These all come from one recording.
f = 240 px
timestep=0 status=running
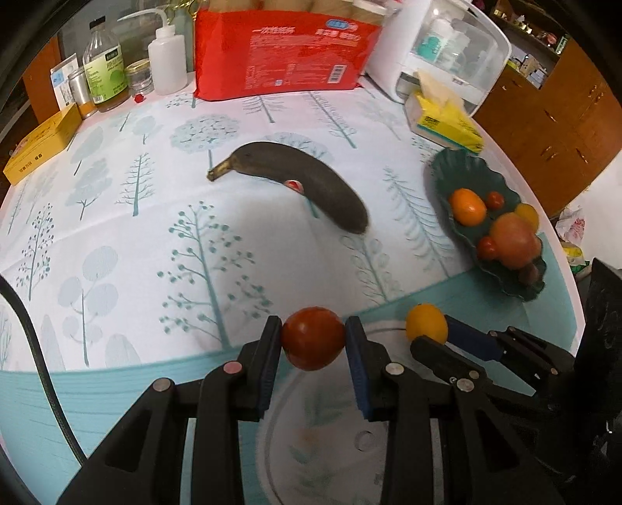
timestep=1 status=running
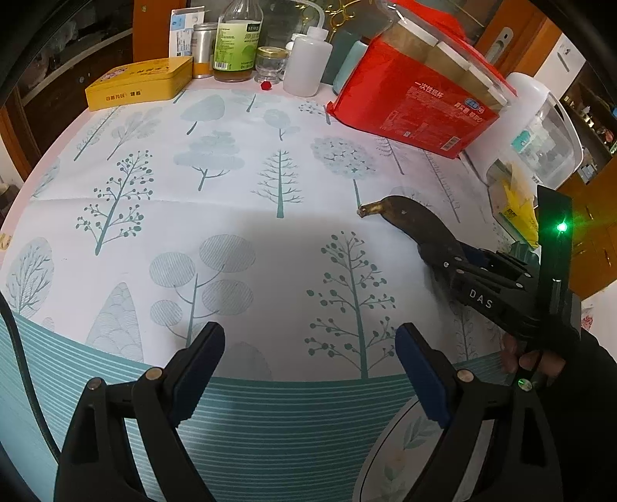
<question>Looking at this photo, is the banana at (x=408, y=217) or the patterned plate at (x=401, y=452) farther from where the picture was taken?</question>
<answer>the banana</answer>
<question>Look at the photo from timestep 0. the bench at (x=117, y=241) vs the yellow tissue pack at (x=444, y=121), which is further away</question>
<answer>the yellow tissue pack</answer>
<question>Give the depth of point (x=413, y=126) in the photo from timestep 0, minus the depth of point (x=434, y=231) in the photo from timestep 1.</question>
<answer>94 millimeters</answer>
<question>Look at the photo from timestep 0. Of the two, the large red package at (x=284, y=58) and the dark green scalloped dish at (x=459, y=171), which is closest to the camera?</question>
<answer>the large red package</answer>
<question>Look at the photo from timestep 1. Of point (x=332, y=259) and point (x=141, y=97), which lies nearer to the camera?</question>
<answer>point (x=332, y=259)</answer>
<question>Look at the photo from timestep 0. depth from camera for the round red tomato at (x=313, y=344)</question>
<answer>approximately 107 millimeters</answer>
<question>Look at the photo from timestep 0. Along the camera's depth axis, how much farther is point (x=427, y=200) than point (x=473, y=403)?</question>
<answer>approximately 195 millimeters</answer>
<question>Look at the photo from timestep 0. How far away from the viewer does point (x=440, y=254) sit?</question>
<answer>approximately 218 millimeters</answer>
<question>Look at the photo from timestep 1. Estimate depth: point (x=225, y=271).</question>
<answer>approximately 167 millimeters</answer>
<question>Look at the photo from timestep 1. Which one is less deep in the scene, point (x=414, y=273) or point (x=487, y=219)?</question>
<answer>point (x=414, y=273)</answer>
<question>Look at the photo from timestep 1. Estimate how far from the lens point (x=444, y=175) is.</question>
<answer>approximately 330 millimeters</answer>
